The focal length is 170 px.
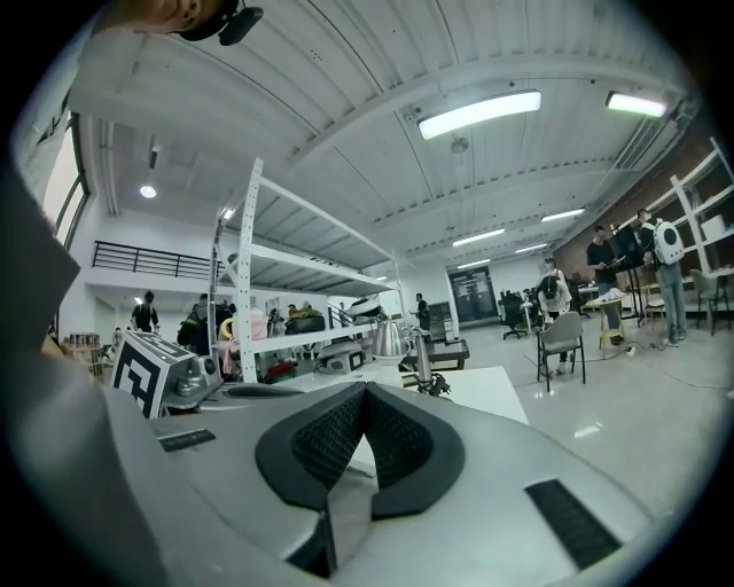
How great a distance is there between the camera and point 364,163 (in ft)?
5.994

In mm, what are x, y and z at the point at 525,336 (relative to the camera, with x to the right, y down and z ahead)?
(3892, 1060, 3290)

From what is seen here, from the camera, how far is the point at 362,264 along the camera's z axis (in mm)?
2418

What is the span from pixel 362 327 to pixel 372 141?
194.3 centimetres

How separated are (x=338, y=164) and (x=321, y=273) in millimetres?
1525

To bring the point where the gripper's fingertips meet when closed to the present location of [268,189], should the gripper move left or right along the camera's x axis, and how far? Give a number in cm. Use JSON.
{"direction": "left", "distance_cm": 55.6}

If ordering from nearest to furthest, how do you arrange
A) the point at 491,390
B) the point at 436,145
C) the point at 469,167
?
the point at 491,390, the point at 436,145, the point at 469,167

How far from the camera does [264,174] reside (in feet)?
5.545

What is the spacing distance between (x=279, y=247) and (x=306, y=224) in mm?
427

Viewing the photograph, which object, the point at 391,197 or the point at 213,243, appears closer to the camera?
the point at 213,243

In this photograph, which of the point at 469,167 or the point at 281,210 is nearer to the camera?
the point at 281,210

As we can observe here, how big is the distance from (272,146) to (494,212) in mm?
4170

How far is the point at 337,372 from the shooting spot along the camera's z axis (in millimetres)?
1349

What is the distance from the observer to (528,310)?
11.634 feet

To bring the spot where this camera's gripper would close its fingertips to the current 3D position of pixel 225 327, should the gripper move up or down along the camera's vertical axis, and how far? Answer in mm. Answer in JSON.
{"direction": "down", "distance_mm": 137}

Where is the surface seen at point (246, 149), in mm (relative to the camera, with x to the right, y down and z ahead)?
(-1281, -1524, 1286)

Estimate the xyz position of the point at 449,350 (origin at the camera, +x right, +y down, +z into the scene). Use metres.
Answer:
(0.805, 0.561, 1.561)

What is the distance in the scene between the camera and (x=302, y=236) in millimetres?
1440

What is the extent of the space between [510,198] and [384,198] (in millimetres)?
2570

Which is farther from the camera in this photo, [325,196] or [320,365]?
[325,196]

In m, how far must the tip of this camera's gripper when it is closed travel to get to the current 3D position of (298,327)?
1.262

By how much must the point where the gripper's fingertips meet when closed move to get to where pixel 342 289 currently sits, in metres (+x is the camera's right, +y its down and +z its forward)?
(-0.253, -0.093, 1.696)

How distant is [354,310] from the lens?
1.606 metres

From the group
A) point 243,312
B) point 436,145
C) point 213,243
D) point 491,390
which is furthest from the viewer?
point 436,145

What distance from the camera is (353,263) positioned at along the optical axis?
7.574ft

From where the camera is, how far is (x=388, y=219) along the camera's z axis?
3.077 meters

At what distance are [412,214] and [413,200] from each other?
269 millimetres
